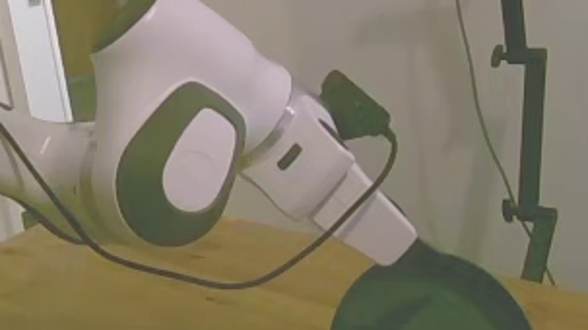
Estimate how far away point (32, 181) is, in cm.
57.0
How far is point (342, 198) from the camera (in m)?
0.540
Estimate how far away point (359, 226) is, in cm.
54.1
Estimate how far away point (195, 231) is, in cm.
50.4
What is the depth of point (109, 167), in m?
0.492
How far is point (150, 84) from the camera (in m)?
0.508
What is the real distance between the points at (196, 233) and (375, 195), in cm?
13.0
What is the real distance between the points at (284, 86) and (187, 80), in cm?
8.4
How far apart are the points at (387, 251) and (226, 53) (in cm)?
18.4
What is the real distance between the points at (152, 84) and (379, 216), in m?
0.185
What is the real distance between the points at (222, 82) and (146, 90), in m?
0.056
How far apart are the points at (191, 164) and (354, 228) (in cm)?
13.1
